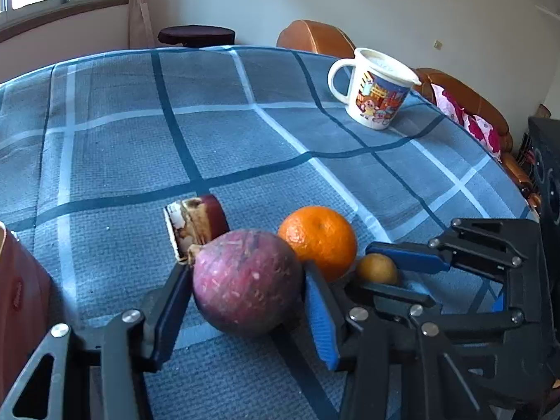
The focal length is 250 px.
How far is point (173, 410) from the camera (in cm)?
8.2
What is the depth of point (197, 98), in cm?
25.7
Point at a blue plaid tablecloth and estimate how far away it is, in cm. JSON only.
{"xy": [211, 135], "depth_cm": 23.2}
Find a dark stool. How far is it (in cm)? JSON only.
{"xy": [196, 36], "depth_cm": 150.7}
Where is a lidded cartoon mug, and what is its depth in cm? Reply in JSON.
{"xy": [374, 93], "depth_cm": 27.5}
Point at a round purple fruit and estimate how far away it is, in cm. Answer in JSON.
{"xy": [248, 283], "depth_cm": 9.0}
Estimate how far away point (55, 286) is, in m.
0.111
